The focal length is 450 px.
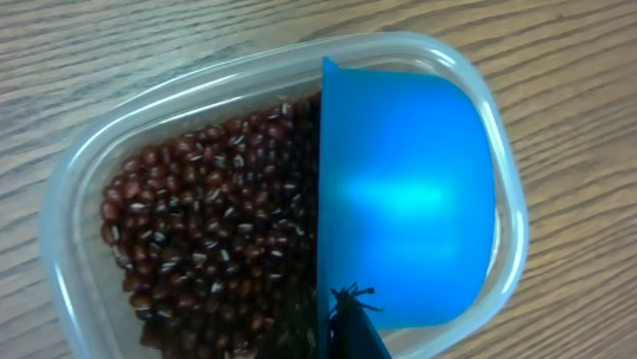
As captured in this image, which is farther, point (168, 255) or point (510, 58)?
point (510, 58)

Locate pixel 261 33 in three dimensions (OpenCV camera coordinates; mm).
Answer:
(-28, -71, 215)

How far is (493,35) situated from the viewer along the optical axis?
0.811 feet

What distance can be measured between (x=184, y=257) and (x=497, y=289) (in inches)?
4.57

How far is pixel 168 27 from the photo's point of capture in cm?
20.5

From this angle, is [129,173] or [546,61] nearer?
[129,173]

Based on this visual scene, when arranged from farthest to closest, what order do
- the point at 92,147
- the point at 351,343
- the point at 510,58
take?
the point at 510,58
the point at 92,147
the point at 351,343

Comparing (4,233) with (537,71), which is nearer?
(4,233)

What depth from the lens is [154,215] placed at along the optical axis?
0.164 m

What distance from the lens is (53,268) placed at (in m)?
0.132

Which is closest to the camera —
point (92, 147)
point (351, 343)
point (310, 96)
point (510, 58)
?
point (351, 343)

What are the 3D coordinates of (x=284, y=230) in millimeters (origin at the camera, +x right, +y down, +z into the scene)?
(-13, 20, 180)

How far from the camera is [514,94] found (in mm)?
251

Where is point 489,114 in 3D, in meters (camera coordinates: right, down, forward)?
(0.064, -0.024, 0.165)

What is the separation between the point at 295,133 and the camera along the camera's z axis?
181 millimetres

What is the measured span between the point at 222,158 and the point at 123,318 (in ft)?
0.206

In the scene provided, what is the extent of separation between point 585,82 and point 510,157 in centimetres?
14.0

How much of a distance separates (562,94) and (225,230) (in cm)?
21.3

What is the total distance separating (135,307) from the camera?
160 mm

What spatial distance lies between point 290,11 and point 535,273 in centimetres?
19.9

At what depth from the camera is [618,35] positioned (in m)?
0.270

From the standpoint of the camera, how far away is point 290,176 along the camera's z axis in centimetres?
18.0
